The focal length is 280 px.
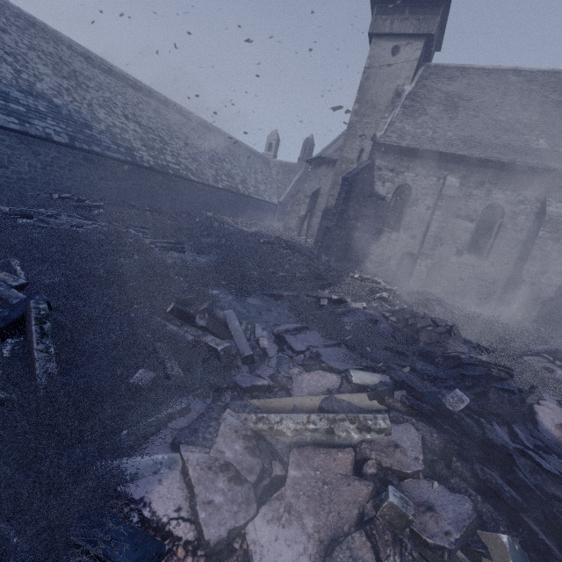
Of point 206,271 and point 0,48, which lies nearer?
point 206,271

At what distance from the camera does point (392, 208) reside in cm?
1600

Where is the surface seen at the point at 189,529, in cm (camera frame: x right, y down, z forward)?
(-66, 179, 203)

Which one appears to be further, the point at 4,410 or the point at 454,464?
the point at 454,464

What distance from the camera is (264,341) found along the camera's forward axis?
478 centimetres

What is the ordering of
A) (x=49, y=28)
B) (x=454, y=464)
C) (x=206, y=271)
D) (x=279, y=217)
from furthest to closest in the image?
(x=279, y=217) > (x=49, y=28) > (x=206, y=271) > (x=454, y=464)

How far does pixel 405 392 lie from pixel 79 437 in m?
3.35

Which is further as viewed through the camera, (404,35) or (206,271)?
(404,35)

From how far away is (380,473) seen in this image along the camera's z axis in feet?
8.40

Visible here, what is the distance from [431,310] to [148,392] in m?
9.82

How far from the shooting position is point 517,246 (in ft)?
44.9

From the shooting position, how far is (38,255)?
5.51 m

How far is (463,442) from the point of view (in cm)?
297

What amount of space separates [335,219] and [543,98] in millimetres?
12207

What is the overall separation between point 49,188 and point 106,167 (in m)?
3.10

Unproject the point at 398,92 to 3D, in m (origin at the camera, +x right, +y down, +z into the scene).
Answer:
(6.96, -11.18, 16.67)

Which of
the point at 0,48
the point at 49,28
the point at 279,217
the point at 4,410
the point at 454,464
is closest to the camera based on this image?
the point at 4,410

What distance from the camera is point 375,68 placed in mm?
17406

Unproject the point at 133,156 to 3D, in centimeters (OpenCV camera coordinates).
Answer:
(-883, -741, 1677)

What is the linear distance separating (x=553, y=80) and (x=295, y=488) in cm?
2292

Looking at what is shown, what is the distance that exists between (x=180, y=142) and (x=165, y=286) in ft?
69.6

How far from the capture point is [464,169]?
14148mm

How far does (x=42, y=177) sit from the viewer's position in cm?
1305
